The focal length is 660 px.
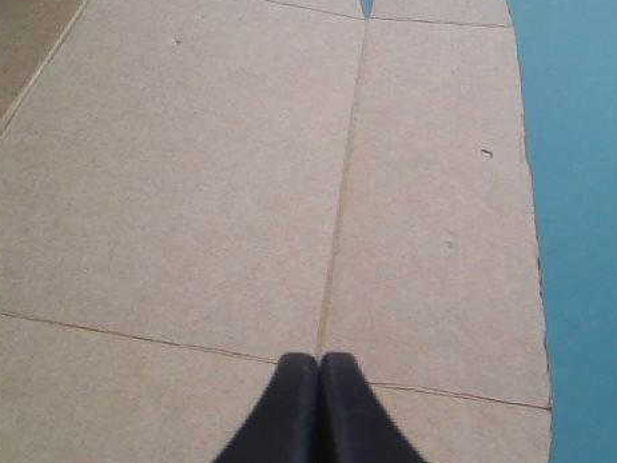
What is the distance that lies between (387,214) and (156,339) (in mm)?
134

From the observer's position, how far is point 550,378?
0.949 feet

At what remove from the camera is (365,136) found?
38.7cm

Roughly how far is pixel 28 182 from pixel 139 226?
2.79 inches

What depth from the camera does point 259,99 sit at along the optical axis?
40.7 centimetres

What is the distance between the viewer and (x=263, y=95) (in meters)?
0.409

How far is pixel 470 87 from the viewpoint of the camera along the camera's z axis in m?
0.417

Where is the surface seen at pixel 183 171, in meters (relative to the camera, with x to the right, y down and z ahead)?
(-0.069, -0.033, 0.366)

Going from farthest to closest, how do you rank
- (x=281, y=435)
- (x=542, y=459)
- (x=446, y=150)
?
(x=446, y=150) > (x=542, y=459) > (x=281, y=435)

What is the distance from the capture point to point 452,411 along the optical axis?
279 millimetres

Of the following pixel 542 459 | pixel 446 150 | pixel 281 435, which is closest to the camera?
pixel 281 435

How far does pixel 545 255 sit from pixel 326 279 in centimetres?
11.1

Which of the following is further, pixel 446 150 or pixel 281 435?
pixel 446 150

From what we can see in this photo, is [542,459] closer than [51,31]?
Yes

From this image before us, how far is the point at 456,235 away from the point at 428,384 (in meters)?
0.087

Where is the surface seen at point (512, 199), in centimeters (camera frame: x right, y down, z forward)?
(11.0, -1.7, 35.6)

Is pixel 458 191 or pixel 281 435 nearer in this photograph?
pixel 281 435

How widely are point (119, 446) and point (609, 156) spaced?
30.0 centimetres

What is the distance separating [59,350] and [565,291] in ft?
0.773

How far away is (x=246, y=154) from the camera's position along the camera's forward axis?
1.231ft

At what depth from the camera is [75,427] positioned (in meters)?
0.271

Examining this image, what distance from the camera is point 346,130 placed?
390 millimetres

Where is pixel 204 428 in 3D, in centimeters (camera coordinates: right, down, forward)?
(-4.2, 8.1, 27.2)
